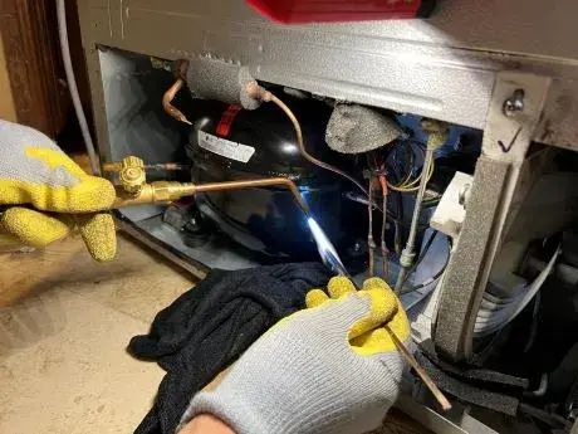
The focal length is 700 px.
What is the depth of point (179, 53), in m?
0.76
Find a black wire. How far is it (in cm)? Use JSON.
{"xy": [431, 278], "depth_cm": 73.8}
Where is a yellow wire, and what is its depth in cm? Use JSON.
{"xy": [411, 184], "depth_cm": 74.1}
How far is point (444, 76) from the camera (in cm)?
56.1
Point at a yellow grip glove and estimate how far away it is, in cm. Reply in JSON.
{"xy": [373, 318], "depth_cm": 64.7}
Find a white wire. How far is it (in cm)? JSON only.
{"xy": [509, 305], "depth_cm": 64.7}
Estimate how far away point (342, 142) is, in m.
0.65
